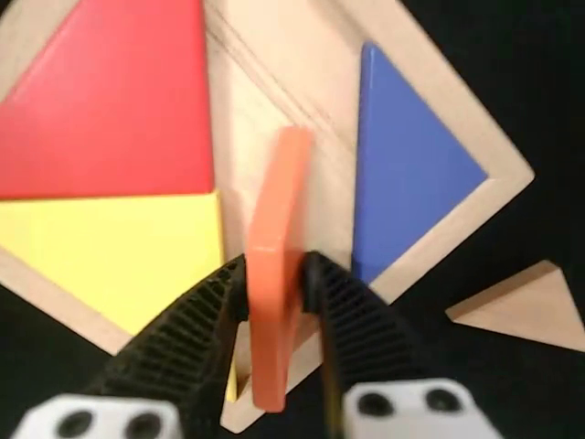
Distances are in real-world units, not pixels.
How far is point (288, 79) from point (75, 178)? No need to be exact.

Straight-line distance, point (288, 79) to point (75, 178): 6 centimetres.

whats closer to the camera point (61, 384) or point (196, 225)

Of point (61, 384) and point (196, 225), nearest the camera position is point (196, 225).

What depth does the camera see point (75, 178) at? No need to be exact.

Point (75, 178) sits 11 centimetres from the camera.

What is the direct line distance between point (196, 225) and point (61, 384)? No need to be exact.

A straight line from point (196, 225) to point (61, 384) would be 7 centimetres long.

How far away from the viewer does point (386, 52) sit? No need to be exact.

The distance between the lens and point (386, 52) is 11 centimetres.

